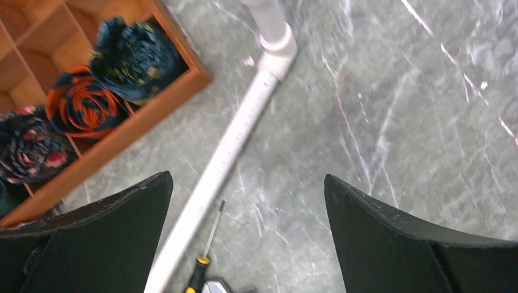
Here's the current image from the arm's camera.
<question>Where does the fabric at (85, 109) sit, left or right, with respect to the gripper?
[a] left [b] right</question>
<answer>a</answer>
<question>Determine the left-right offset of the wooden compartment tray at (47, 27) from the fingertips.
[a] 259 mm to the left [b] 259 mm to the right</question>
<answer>a</answer>
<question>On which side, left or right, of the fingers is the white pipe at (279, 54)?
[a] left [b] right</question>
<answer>b</answer>
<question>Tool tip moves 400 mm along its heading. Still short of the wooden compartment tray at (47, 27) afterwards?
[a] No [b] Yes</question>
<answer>a</answer>
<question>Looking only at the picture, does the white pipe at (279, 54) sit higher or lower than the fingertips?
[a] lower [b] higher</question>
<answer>b</answer>
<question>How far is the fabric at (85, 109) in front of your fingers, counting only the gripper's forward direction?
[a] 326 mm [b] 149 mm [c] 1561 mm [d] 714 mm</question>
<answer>b</answer>
